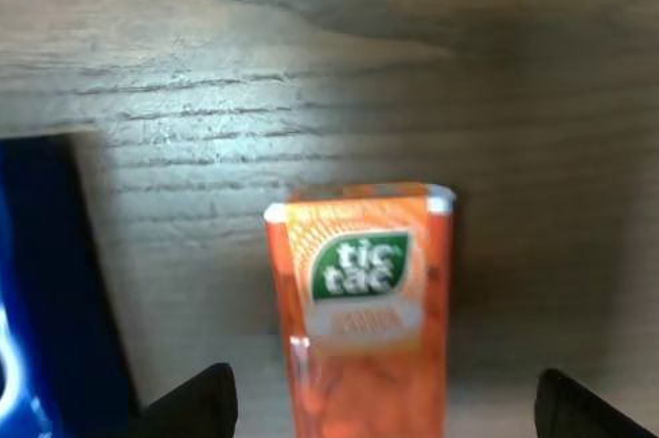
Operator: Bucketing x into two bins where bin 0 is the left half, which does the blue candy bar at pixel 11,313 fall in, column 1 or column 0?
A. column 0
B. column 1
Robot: A
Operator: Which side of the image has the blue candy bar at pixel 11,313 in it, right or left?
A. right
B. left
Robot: B
